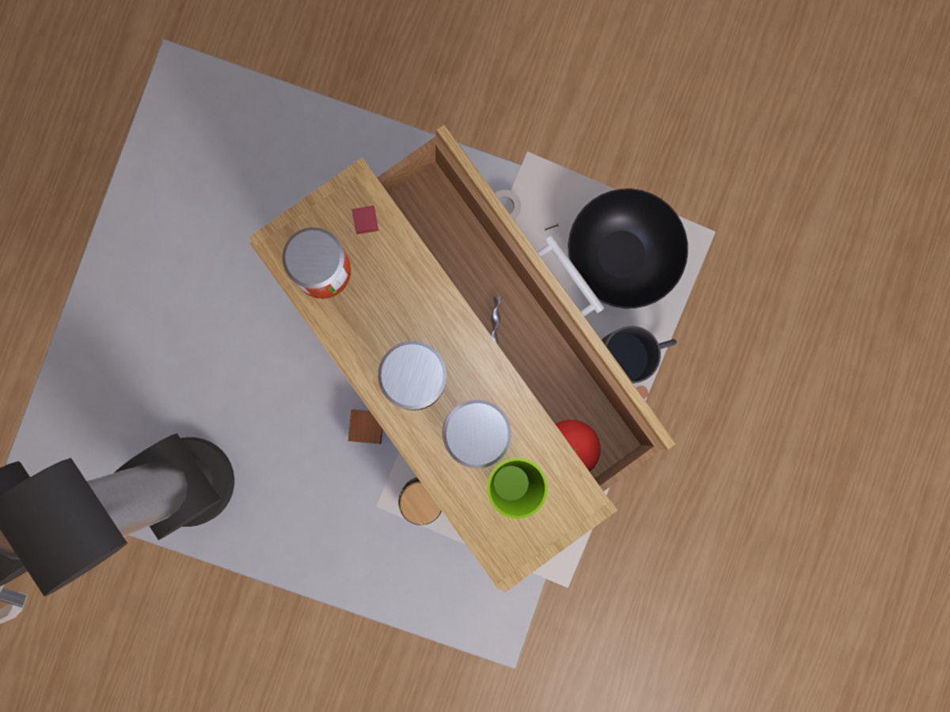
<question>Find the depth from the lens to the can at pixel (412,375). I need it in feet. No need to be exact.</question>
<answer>4</answer>
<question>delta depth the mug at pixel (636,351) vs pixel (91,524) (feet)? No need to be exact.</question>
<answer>2</answer>
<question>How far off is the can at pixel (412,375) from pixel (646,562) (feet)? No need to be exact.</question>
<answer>6</answer>
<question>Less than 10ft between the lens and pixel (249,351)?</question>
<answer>yes</answer>
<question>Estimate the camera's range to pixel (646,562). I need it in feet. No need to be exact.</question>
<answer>10</answer>
